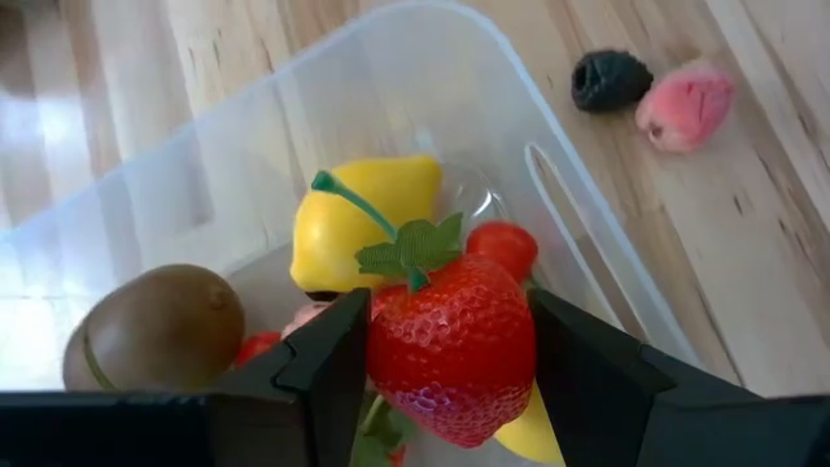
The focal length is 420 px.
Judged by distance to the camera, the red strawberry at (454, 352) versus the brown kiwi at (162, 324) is closer.
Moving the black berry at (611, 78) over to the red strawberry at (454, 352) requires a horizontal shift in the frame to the left.
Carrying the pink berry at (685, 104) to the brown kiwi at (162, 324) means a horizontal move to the left in the frame.
